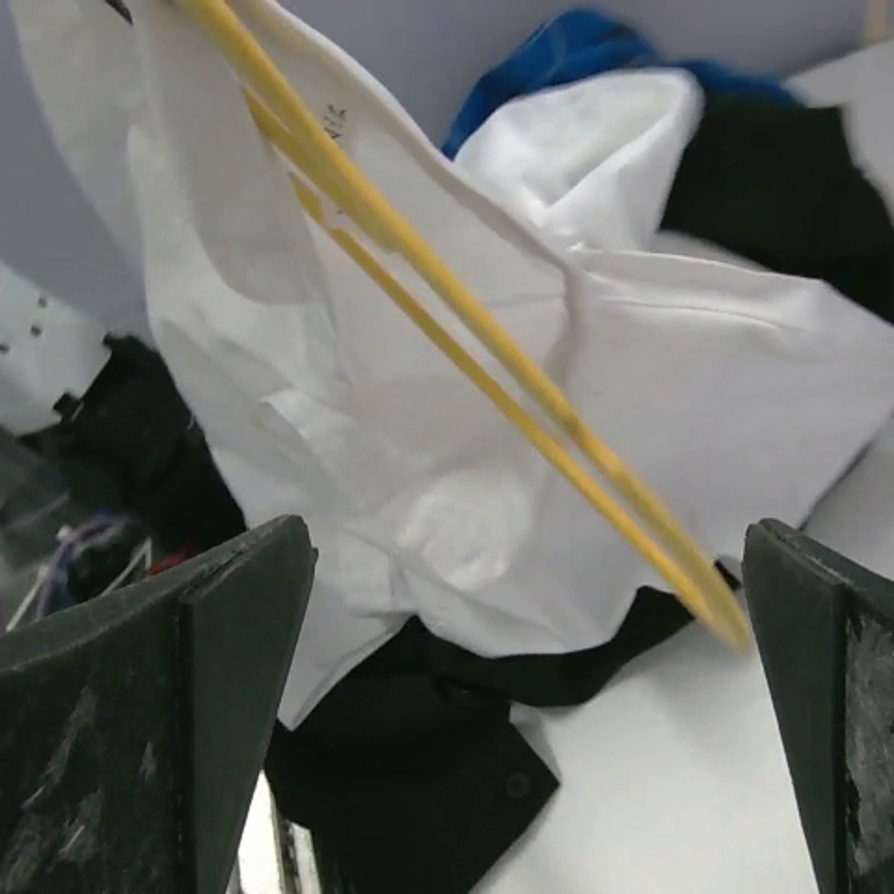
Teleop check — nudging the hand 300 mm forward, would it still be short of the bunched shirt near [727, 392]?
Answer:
no
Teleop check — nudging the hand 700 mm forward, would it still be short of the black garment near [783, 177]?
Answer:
no
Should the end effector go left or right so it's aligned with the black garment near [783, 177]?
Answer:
right
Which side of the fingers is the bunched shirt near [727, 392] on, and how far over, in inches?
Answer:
right by 3.2 in
